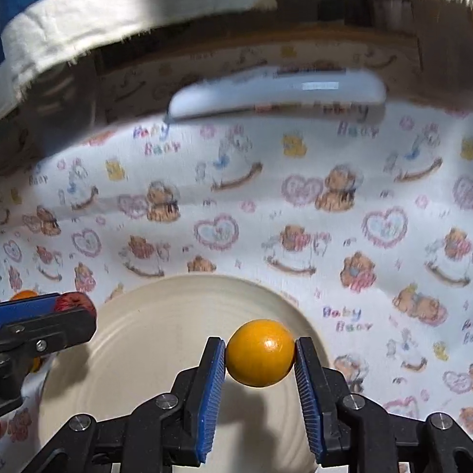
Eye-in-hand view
<question>Can you see whether the small smooth yellow-orange round fruit located at (260, 351) or the plate located at (154, 330) is farther from the camera?</question>
<answer>The plate.</answer>
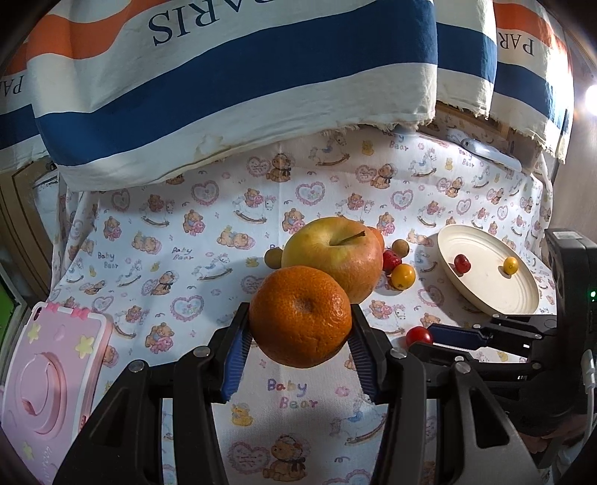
<question>Can you see whether the small orange located at (299, 310) or the apple located at (338, 246) is farther from the camera?</question>
<answer>The apple.</answer>
